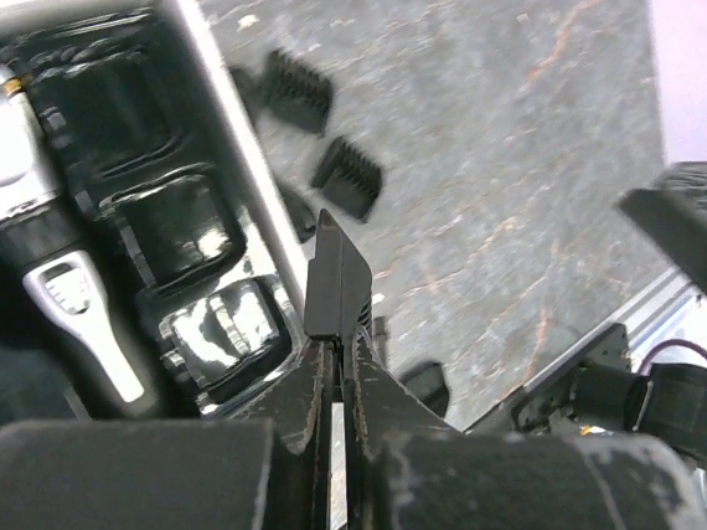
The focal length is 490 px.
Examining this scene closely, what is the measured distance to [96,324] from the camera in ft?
0.697

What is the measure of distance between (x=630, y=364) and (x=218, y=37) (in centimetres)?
54.7

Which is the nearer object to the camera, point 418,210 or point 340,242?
point 340,242

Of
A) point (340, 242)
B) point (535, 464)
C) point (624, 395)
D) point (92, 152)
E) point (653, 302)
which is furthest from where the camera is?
point (653, 302)

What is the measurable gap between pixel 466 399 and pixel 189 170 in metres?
0.309

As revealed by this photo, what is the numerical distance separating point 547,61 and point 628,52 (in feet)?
0.489

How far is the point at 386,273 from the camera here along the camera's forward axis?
366 mm

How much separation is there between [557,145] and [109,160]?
408 mm

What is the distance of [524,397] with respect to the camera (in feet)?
1.527

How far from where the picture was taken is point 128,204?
0.719ft

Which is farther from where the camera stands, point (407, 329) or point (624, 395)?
point (624, 395)

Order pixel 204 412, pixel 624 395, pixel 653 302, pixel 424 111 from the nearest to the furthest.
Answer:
1. pixel 204 412
2. pixel 424 111
3. pixel 624 395
4. pixel 653 302

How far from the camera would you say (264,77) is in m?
0.297

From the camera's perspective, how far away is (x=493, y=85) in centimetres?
41.9

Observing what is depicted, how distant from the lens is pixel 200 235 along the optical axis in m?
0.238

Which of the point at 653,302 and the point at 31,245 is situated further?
the point at 653,302

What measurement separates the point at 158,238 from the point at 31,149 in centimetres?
6.2

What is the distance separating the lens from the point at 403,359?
0.381m

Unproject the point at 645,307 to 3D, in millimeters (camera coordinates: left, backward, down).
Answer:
(-355, -591, 51)

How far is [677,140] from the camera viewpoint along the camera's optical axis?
0.607 meters

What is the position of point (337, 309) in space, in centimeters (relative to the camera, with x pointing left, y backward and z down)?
(0.4, -13.1, 1.2)

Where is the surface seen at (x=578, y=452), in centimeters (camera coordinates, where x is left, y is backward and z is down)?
(-1.5, -3.2, 1.3)
